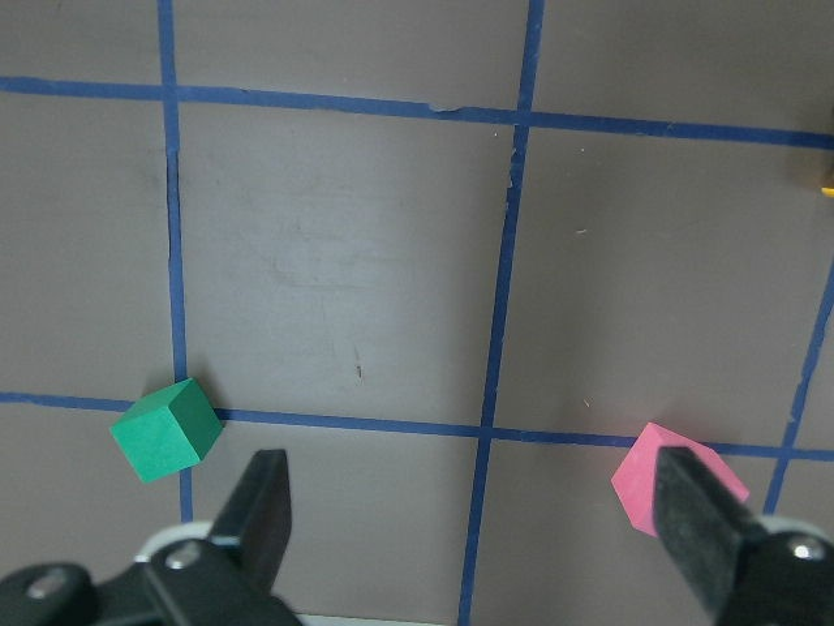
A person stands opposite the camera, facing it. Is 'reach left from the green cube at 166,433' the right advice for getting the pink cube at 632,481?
yes
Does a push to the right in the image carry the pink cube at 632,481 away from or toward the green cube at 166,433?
away from
